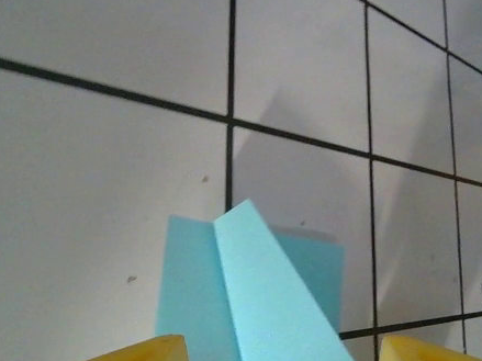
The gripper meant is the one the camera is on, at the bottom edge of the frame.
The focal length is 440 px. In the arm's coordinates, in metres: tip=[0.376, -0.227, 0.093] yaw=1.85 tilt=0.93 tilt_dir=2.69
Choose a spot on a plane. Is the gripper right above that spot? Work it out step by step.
Plane: pixel (256, 339)
Where the gripper would land: (127, 326)
Offset right in the picture ≈ 0.055 m
Offset up in the picture ≈ -0.008 m
Picture right, in the arm's axes = (cos(yaw), sin(yaw)) = (cos(1.85), sin(1.85)) = (-0.276, 0.961)
Picture up, in the arm's axes = (-sin(yaw), cos(yaw)) = (-0.961, -0.276)
Move = offset right · picture right + offset up · picture up = 0.055 · (-0.276, 0.961) + (-0.008) · (-0.961, -0.276) = (-0.007, 0.055) m
Goal = tip + move = (0.376, -0.227) + (-0.007, 0.055) = (0.369, -0.172) m
Distance to move = √((-0.007)² + 0.055²) = 0.055 m
Lined up (within 0.02 m)? 0.055 ≥ 0.02, so no
